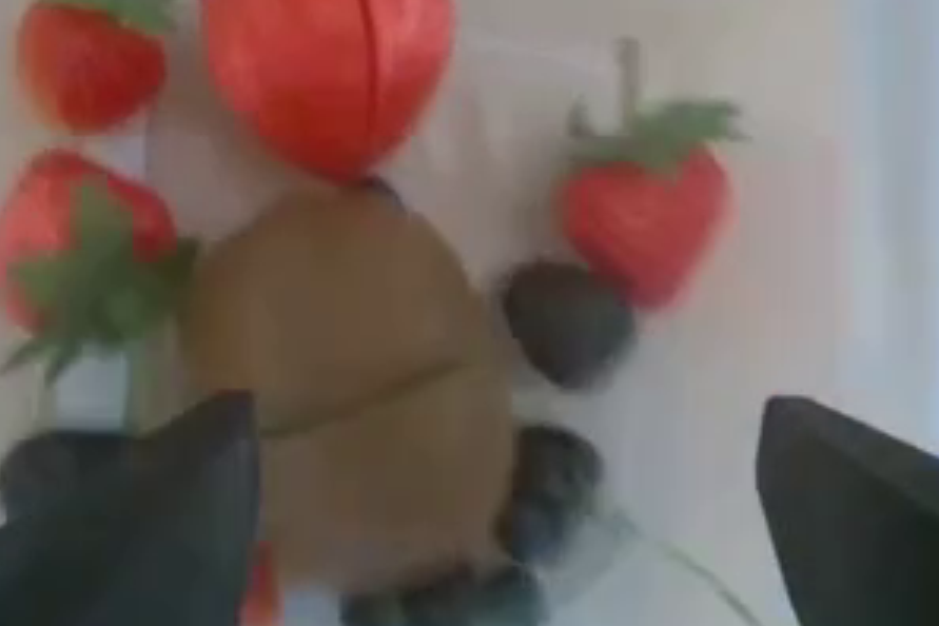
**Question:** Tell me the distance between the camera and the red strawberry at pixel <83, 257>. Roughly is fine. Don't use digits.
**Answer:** eighteen centimetres

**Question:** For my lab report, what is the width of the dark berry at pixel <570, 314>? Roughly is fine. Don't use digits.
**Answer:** three centimetres

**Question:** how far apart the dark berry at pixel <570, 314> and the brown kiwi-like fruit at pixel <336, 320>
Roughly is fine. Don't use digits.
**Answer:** six centimetres

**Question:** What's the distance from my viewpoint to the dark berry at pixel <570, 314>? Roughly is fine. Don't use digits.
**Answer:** twenty centimetres

